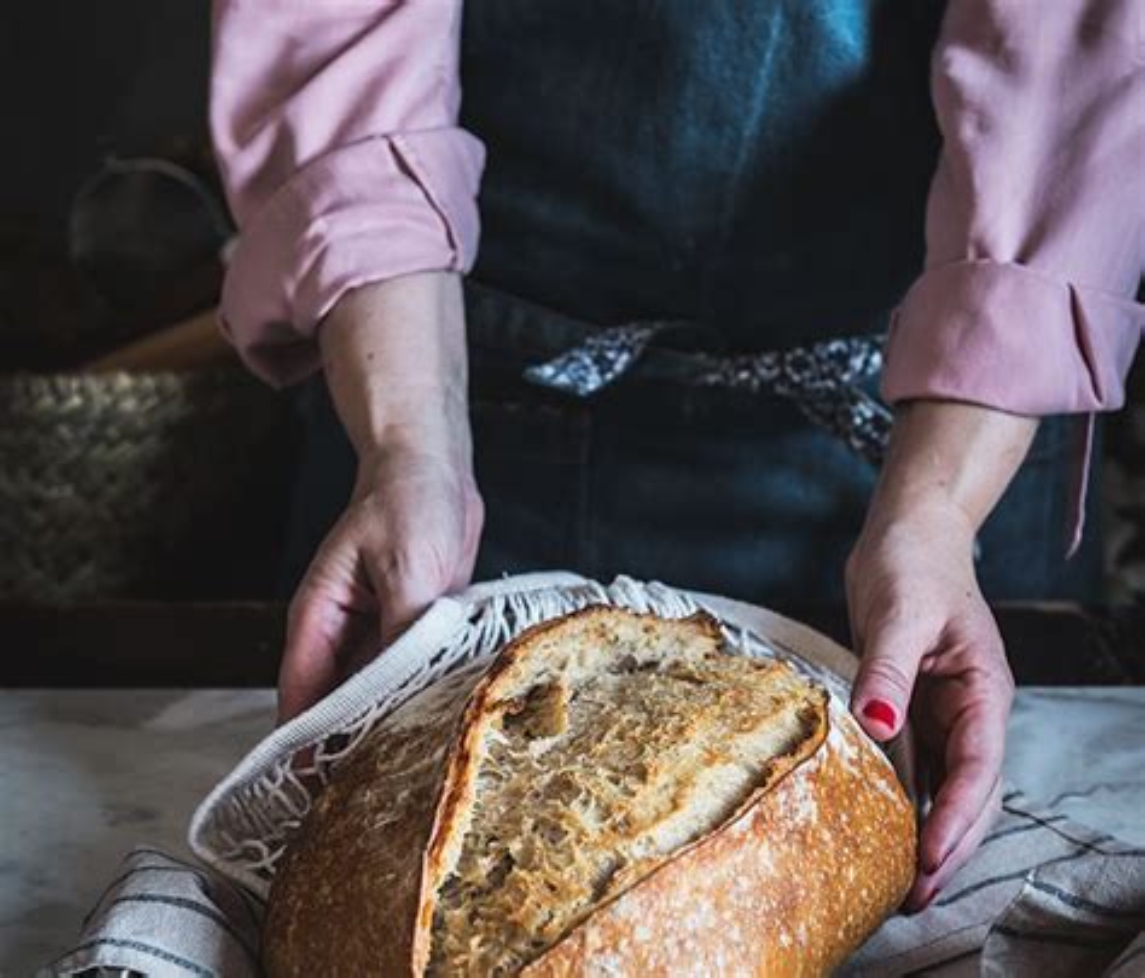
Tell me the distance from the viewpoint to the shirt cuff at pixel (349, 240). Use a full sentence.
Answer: Measured from the camera, the shirt cuff at pixel (349, 240) is 126.1cm away.
